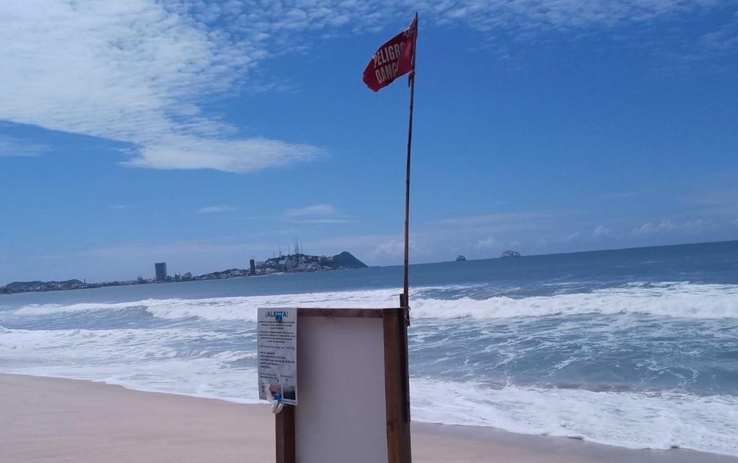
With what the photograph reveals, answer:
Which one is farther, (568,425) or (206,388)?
(206,388)

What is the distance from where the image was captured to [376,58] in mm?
4480

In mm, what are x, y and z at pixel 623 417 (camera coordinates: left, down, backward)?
(-2892, 2116, -7789)

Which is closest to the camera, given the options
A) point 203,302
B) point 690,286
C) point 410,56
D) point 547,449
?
point 410,56

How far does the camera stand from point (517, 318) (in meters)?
20.1

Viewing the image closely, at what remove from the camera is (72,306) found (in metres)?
49.0

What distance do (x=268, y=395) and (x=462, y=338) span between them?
38.6ft

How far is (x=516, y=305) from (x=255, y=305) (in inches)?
515

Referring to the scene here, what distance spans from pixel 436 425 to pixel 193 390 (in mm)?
4732

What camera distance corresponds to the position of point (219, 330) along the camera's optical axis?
21.7 metres

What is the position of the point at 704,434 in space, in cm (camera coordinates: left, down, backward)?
(-340, 206, -695)

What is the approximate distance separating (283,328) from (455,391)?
586cm

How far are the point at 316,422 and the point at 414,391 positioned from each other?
18.7 feet

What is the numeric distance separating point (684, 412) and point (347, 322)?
18.1 ft

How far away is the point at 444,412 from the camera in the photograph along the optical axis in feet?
27.8

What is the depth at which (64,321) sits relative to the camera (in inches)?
1329

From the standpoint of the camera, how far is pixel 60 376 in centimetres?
1325

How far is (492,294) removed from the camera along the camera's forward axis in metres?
33.3

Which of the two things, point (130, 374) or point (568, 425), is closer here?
point (568, 425)

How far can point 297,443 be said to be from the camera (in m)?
4.54

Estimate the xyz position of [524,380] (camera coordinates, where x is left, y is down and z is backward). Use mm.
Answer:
(-2365, 2253, -10391)

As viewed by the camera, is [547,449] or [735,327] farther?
[735,327]

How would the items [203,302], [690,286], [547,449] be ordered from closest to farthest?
[547,449]
[690,286]
[203,302]
